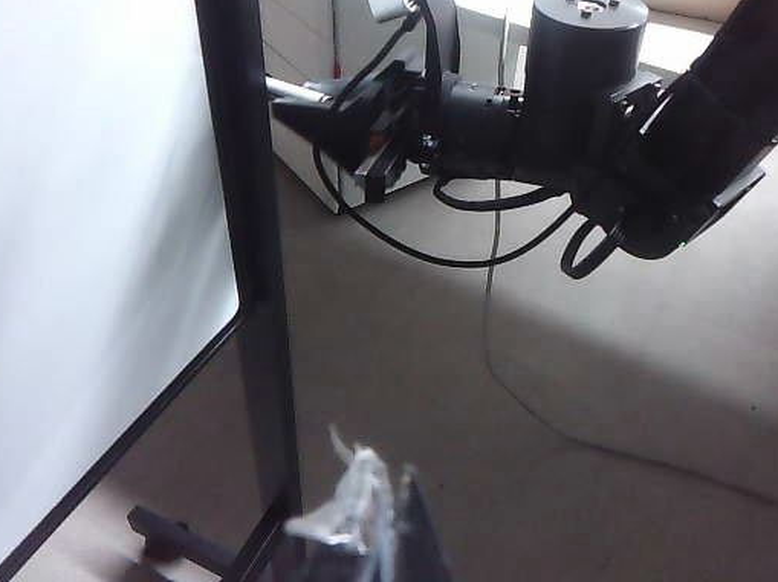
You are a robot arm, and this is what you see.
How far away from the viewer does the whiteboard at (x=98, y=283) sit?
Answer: 38.8 cm.
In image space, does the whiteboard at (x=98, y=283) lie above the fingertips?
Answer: Yes.
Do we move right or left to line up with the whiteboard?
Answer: Left.
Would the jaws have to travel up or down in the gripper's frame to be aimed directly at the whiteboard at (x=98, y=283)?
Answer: Down.
